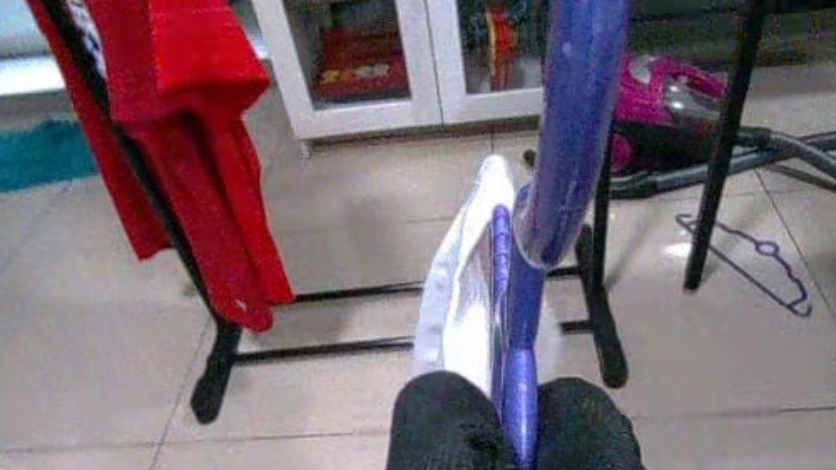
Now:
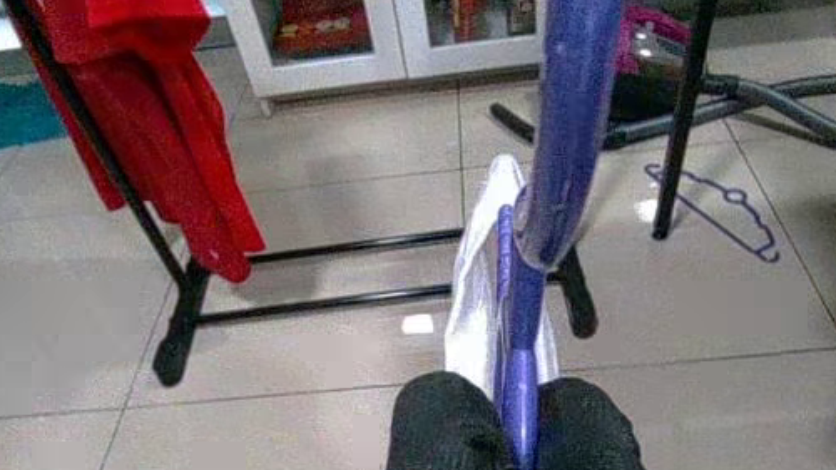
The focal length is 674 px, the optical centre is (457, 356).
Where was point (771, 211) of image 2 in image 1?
[803, 264]
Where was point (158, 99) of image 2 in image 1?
[208, 153]
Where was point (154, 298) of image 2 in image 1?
[193, 338]
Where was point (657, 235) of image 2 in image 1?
[689, 286]
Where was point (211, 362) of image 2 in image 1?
[246, 400]
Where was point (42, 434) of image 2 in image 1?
[81, 466]
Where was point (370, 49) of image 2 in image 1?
[407, 94]
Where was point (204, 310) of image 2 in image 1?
[241, 348]
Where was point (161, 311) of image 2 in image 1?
[199, 350]
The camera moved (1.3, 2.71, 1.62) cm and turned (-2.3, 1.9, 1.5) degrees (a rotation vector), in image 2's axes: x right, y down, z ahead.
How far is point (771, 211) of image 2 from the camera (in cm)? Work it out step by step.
In image 1: (803, 264)
Lens distortion: small
Corrected for the turn = (803, 264) rotated by (2.3, -1.9, -1.5) degrees = (775, 229)
Shift in y = 229 - 211 = 18 px
Pixels from centre = 229 - 356 = -127 px
Depth = (focal length * move down - pixels from centre * move ahead) / shift = (674 * 2.71 - (-127) * 1.62) / 18 = (1826.54 - (-205.74)) / 18 = 2032.28 / 18 = 112.9 cm
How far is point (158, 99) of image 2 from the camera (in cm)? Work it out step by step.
In image 1: (208, 153)
Lens distortion: small
Corrected for the turn = (208, 153) rotated by (2.3, -1.9, -1.5) degrees = (173, 127)
Shift in y = 127 - 99 = 28 px
Pixels from centre = 127 - 356 = -229 px
Depth = (focal length * move down - pixels from centre * move ahead) / shift = (674 * 2.71 - (-229) * 1.62) / 28 = (1826.54 - (-370.98)) / 28 = 2197.52 / 28 = 78.5 cm
